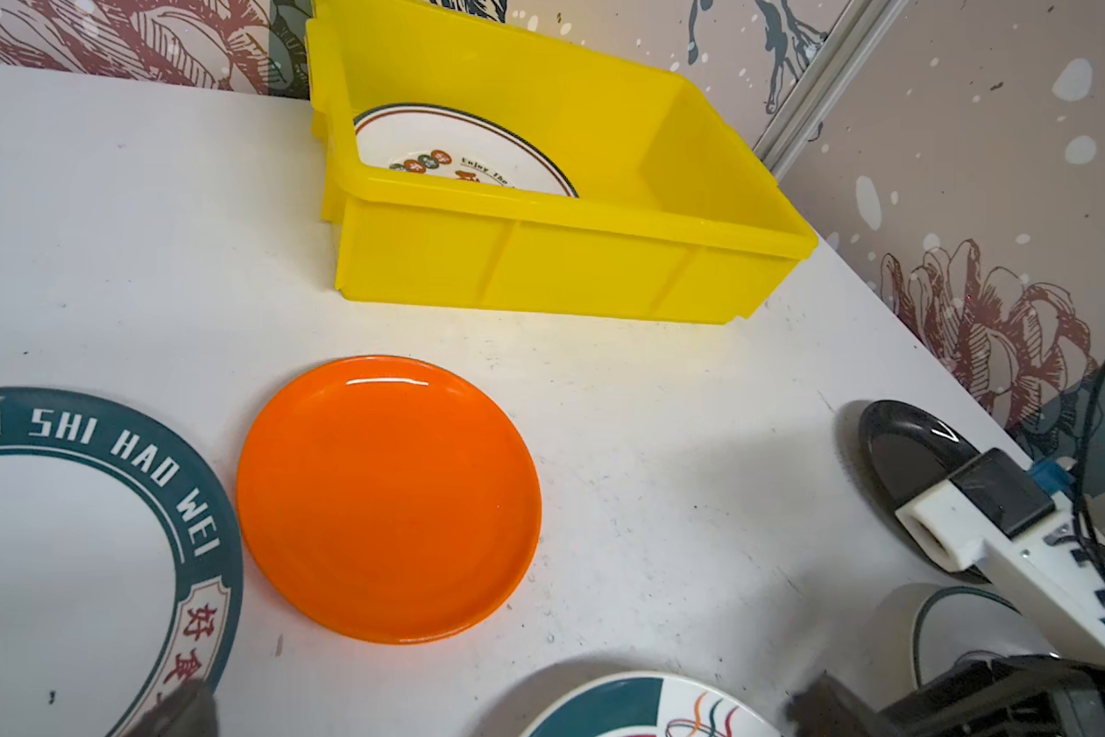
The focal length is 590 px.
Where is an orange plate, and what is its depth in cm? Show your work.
Pixel: (388, 477)
Opposite edges: (237, 499), (540, 499)
Size in pixels = 540 - 237 = 303 px
True size ≈ 15.0 cm
Distance = focal length * true size / size in pixels = 590 * 15.0 / 303 = 29.2 cm
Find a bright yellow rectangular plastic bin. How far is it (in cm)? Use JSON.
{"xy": [680, 236], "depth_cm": 40.2}
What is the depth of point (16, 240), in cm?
32.6
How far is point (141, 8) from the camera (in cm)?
43.7
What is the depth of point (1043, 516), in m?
0.247
